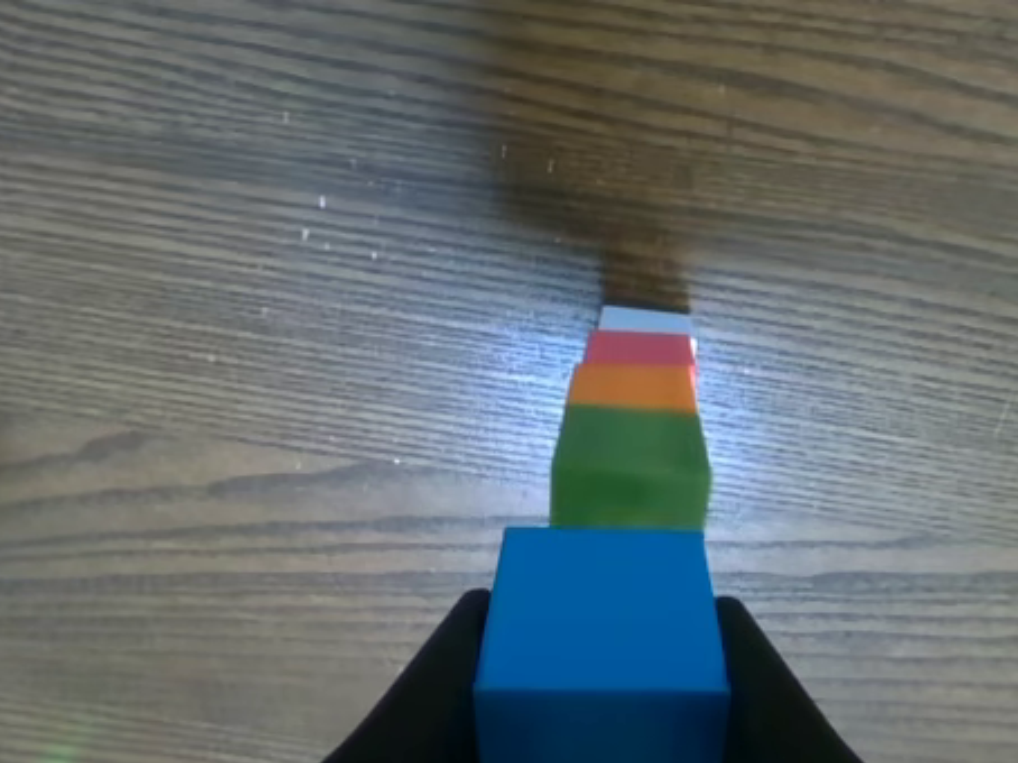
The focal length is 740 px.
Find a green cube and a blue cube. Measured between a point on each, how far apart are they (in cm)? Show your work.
Green cube: at (628, 463), depth ~ 13.4 cm
Blue cube: at (604, 692), depth ~ 7.4 cm
Offset in the image plane ~ 2.0 cm
Depth offset = 13.4 - 7.4 = 6.0 cm
Distance = sqrt(offset in the image plane**2 + depth offset**2) = sqrt(2.0**2 + 6.0**2) = 6.3 cm
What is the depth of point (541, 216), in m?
0.204
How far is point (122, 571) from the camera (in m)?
0.255
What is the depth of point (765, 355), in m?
0.215
